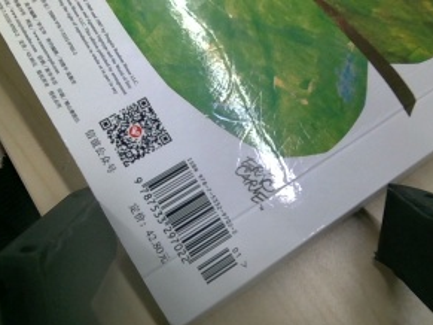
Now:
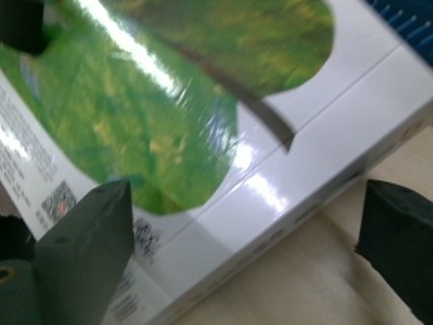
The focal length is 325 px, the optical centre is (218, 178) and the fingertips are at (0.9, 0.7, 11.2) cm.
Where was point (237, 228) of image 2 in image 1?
[357, 183]
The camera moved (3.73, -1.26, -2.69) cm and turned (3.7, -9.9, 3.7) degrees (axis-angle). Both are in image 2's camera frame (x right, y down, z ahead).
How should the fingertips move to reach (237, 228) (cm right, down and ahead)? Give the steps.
Same point in image 1: (357, 183)
Lens distortion: small
Corrected for the turn = (357, 183) rotated by (-3.7, 9.9, -3.7) degrees = (431, 194)
Parallax in x = 431 - 237 = 194 px
Pixels from centre = 431 - 218 = 213 px
Depth = (focal length * move right - pixels from centre * move ahead) / parallax = (325 * 3.73 - 213 * (-2.69)) / 194 = (1212.25 - (-572.97)) / 194 = 1785.22 / 194 = 9.2 cm
Right of the camera = (x - centre x) * depth / focal length = (237 - 218) * 9.2 / 325 = 0.5 cm
Down from the camera = (y - centre y) * depth / focal length = (228 - 178) * 9.2 / 325 = 1.4 cm
From the fingertips = (right, down, depth) - fingertips = (0.5, 1.4, 9.2) - (0.9, 0.7, 11.2) = (-0.4, 0.7, -2.0) cm
Would closing now pinch that exact spot? yes
